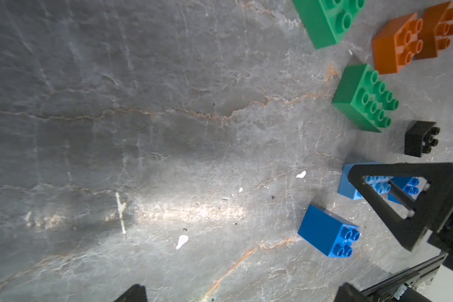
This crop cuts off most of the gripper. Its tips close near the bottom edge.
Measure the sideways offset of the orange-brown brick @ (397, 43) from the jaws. right 5 in
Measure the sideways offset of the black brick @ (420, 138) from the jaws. right 9 in
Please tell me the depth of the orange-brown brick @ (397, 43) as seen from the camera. 7 in
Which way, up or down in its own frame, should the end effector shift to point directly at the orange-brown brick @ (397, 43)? up
